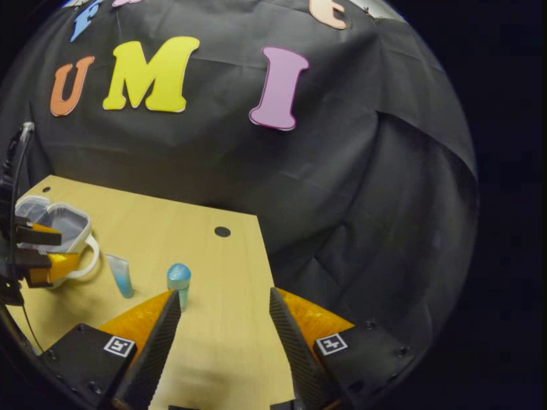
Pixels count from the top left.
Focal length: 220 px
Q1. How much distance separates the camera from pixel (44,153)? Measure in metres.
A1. 0.481 metres

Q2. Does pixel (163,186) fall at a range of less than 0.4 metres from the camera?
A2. no

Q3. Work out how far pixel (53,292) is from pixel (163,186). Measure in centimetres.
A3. 57.3 centimetres

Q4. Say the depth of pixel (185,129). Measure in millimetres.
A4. 639 millimetres

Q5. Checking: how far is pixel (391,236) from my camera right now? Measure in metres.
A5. 0.757 metres

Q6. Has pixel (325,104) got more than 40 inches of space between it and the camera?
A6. no

